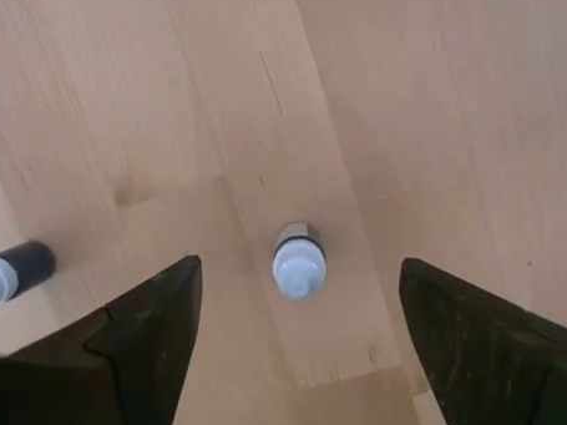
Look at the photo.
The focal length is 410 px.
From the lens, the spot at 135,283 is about 6.9 inches away.
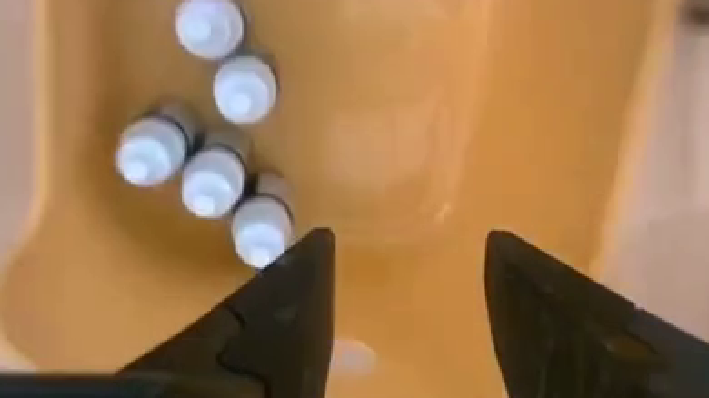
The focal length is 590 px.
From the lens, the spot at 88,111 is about 6.6 inches away.
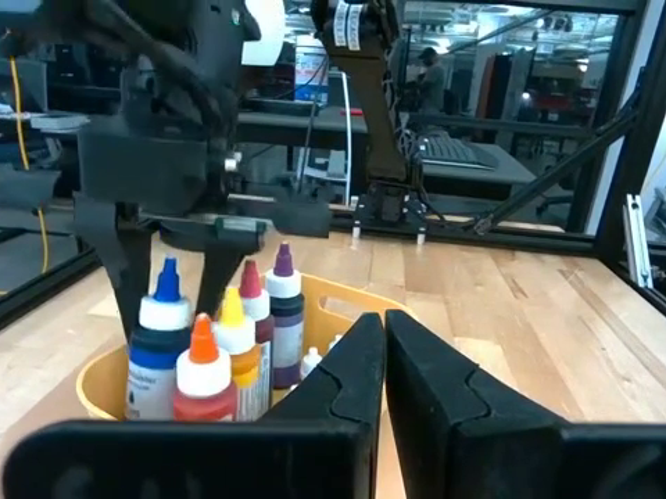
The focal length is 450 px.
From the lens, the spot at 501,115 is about 122.3 inches away.
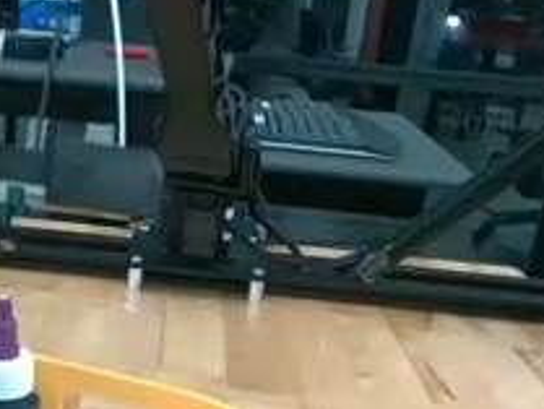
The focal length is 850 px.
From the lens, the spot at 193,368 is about 23.0 inches away.
